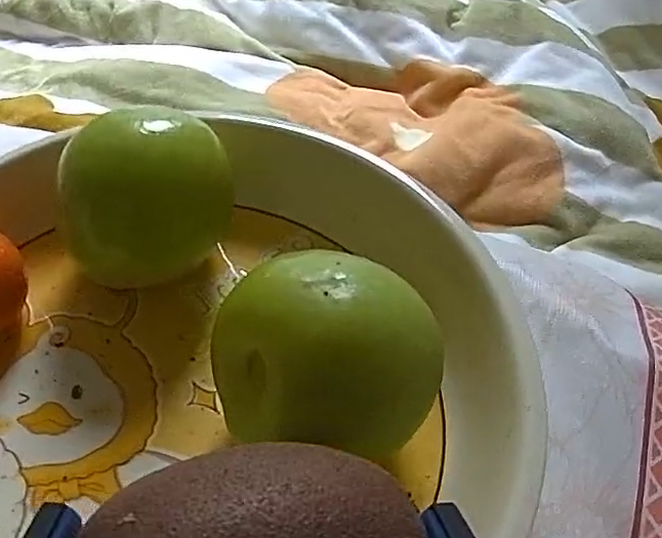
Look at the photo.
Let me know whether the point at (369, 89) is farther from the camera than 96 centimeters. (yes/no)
No
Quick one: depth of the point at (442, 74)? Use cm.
61.4 centimeters
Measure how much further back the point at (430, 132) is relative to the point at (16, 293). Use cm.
38.5 centimeters
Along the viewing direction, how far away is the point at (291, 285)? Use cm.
13.6 centimeters
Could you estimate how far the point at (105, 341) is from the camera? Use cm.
17.8 centimeters
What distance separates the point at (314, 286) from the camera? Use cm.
13.4 centimeters
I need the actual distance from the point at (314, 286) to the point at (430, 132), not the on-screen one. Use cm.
44.6 centimeters
